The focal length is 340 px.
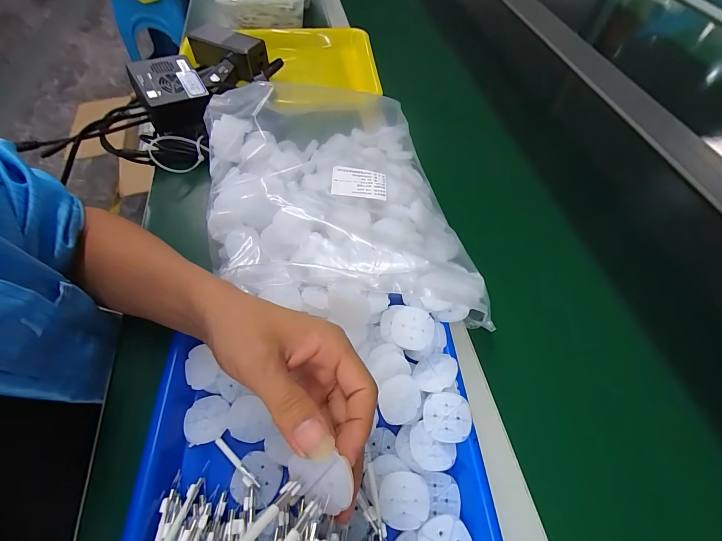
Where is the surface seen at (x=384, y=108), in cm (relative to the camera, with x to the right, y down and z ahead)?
(3.5, -23.4, 49.0)

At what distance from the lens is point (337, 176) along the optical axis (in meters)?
0.372

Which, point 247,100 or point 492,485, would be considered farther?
point 247,100

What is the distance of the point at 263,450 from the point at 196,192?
13.77 inches

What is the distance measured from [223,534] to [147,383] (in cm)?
15.5

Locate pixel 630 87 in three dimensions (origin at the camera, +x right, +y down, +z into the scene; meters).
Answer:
(0.554, -0.376, 0.697)

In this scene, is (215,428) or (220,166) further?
(220,166)

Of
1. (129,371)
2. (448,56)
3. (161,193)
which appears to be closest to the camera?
(129,371)

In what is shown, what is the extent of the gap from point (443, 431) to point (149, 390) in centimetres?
26.8

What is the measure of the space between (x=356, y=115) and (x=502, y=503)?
489 millimetres

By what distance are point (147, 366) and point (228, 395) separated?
9.3 cm

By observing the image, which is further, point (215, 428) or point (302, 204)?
point (302, 204)

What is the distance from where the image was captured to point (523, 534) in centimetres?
25.5

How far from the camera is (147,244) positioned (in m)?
0.289

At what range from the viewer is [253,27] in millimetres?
670

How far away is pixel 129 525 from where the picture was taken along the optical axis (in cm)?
23.3

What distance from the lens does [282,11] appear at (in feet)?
2.149

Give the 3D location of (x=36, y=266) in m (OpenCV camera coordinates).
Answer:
(-0.224, -0.003, 0.234)

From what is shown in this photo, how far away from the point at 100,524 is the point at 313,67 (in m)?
0.749

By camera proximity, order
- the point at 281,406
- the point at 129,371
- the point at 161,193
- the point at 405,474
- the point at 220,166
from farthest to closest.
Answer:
the point at 161,193
the point at 220,166
the point at 129,371
the point at 405,474
the point at 281,406

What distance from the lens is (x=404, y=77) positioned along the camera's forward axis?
1.294m

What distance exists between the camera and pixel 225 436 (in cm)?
27.2

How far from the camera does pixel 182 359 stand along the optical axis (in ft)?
0.963
